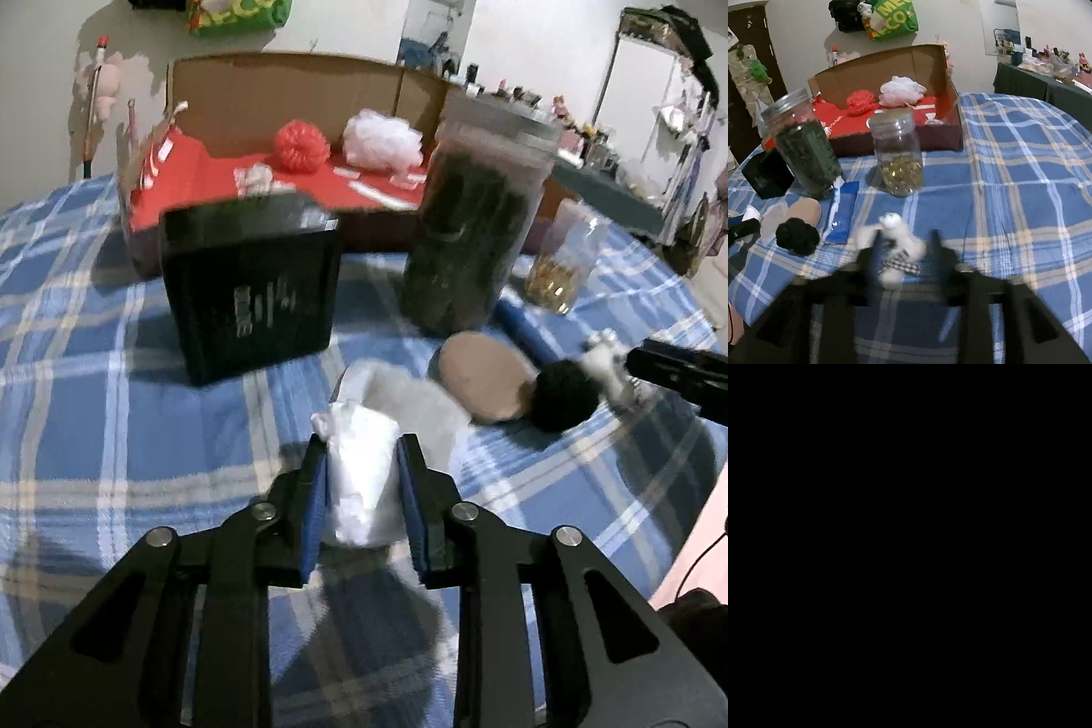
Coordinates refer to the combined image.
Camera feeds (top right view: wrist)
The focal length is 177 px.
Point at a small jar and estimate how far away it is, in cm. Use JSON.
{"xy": [900, 157], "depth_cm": 15.3}
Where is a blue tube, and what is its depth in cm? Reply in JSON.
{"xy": [844, 212], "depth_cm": 16.6}
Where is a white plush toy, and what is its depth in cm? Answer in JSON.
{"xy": [898, 235], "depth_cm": 12.6}
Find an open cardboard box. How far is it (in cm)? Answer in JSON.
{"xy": [882, 68], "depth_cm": 35.7}
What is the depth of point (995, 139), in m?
0.226
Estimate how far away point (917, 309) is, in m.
0.101
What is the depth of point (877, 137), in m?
0.144
